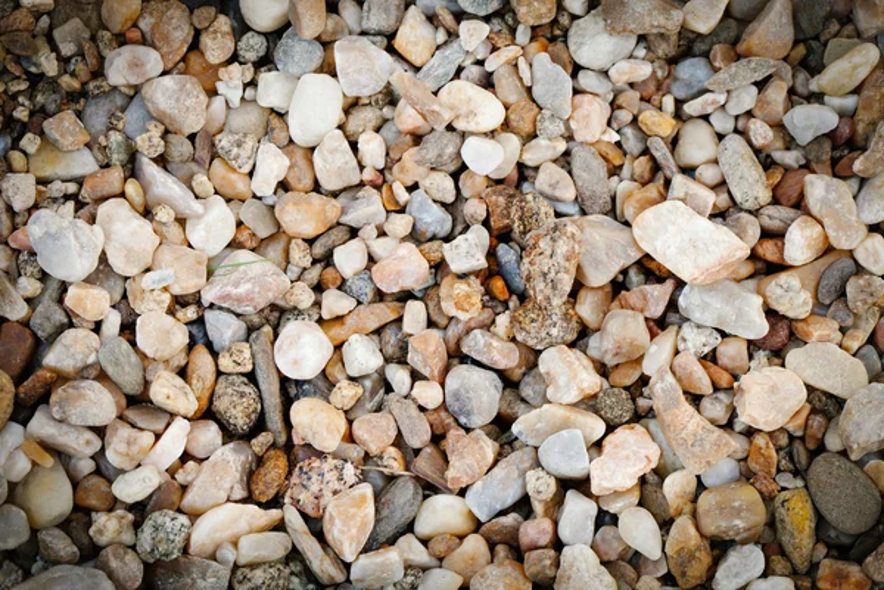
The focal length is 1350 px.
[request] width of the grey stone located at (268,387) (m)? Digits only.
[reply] 0.007
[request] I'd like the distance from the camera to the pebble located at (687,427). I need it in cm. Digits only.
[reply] 45.4
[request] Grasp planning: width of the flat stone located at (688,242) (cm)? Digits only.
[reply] 2.1
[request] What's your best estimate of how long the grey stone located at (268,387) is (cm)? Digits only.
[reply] 4.1
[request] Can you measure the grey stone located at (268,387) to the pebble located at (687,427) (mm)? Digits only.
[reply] 144
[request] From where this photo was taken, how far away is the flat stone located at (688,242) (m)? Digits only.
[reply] 0.466
